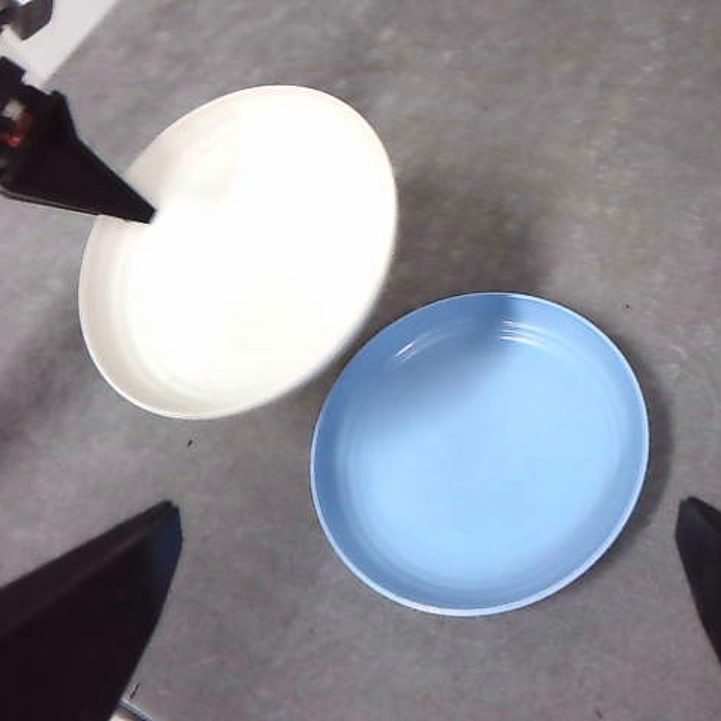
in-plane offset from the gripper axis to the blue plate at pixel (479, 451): right by 31 mm; down by 127 mm
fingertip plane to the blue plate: 254 mm
